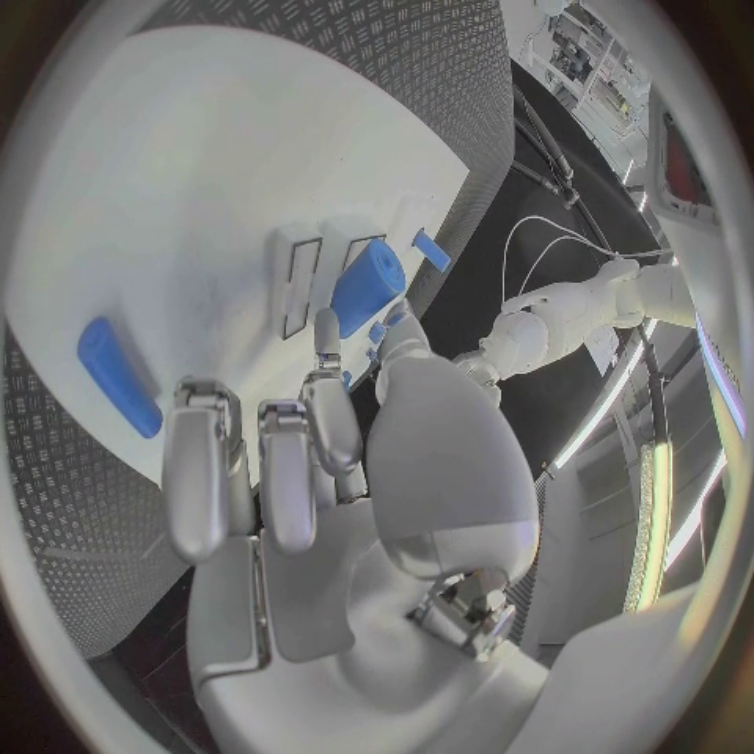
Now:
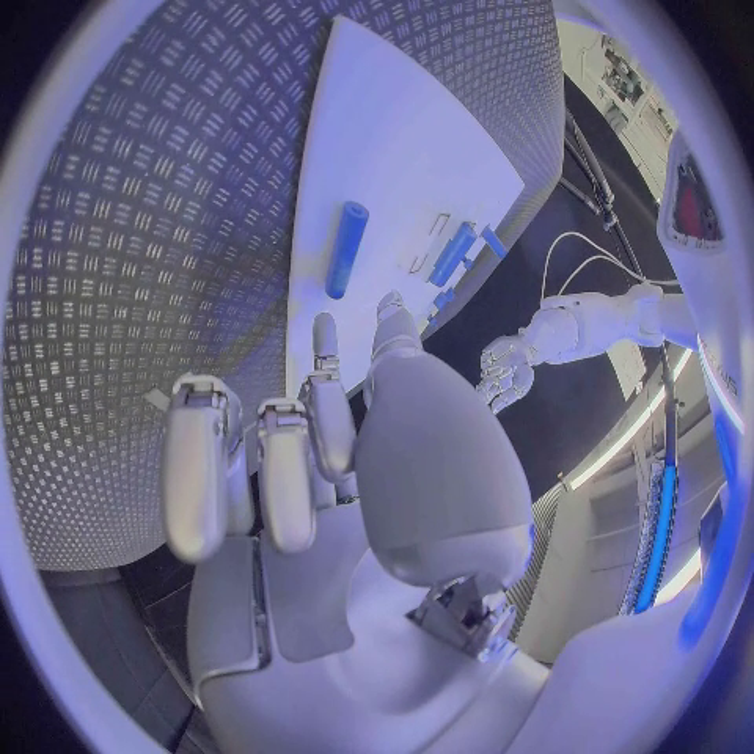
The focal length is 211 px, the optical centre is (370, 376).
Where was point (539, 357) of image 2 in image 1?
[506, 372]
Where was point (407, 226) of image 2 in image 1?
[252, 280]
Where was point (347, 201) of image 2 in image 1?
[100, 318]
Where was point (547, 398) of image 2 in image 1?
[521, 392]
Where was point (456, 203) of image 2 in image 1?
[346, 212]
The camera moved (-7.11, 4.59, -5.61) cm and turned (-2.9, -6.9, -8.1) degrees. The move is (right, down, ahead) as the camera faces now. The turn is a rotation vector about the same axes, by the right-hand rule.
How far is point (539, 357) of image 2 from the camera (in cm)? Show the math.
Same point in image 1: (506, 372)
Lens distortion: too large to triangulate
Estimated depth ≈ 35.8 cm
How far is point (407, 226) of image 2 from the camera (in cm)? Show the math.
Same point in image 1: (252, 280)
Lens distortion: too large to triangulate
Estimated depth ≈ 15.2 cm
